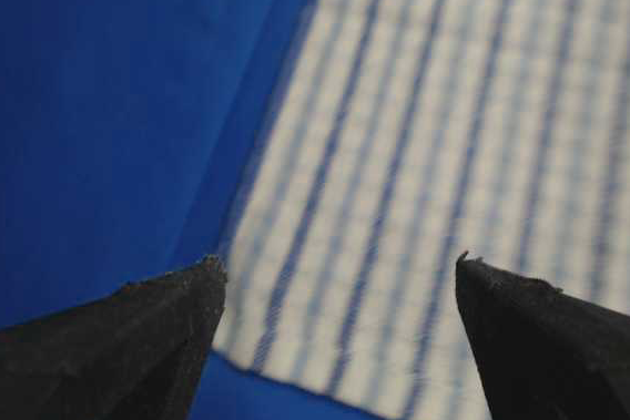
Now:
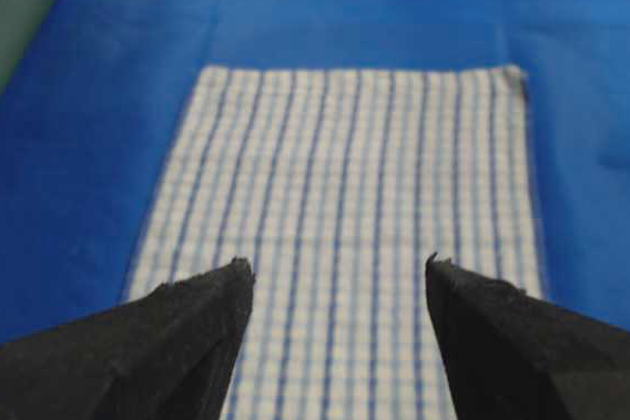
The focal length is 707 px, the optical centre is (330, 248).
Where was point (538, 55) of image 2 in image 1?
out of view
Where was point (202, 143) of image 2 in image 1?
out of view
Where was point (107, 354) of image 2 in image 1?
on the gripper
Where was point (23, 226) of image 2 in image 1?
out of view
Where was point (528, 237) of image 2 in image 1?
out of view
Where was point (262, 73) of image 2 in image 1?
out of view
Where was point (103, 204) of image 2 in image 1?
out of view
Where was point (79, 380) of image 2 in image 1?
on the gripper
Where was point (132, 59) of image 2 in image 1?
out of view
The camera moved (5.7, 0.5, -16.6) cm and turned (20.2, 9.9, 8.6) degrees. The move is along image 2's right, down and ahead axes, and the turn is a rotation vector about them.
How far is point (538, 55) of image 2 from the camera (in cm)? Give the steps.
Match in image 1: out of view, so can't triangulate
Depth by eye ≈ 56.3 cm
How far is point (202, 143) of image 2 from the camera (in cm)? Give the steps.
Match in image 1: out of view, so can't triangulate
Depth by eye ≈ 51.2 cm
